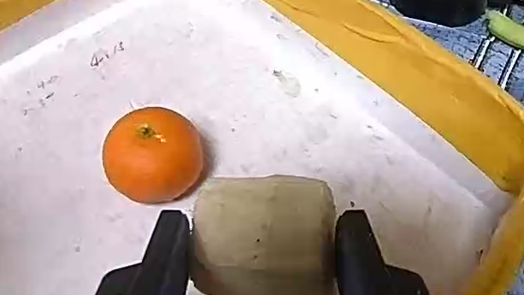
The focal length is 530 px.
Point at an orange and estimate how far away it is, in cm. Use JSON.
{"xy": [152, 151], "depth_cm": 17.4}
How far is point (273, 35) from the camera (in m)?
0.24
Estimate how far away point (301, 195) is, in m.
0.11
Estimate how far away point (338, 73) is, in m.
0.22
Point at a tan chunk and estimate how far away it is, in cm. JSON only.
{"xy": [263, 241], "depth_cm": 10.8}
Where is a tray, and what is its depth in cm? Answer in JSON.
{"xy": [351, 23], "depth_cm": 20.9}
